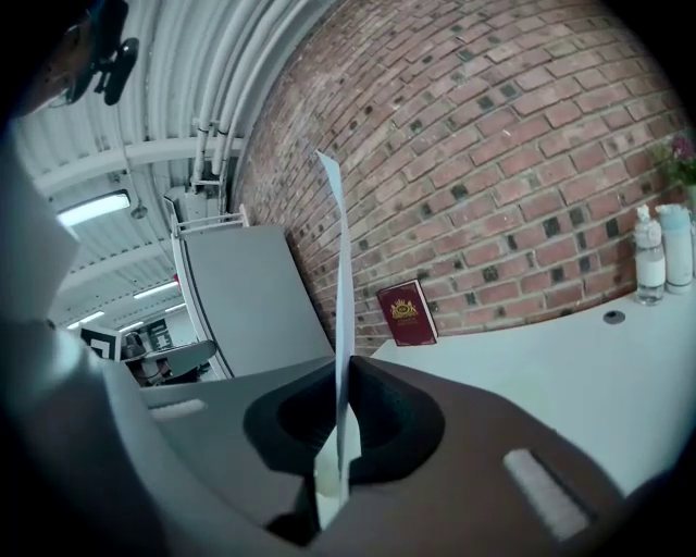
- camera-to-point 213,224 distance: 109 cm
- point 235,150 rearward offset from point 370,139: 79 cm
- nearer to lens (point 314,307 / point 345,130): point 345,130
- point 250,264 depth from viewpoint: 70 cm
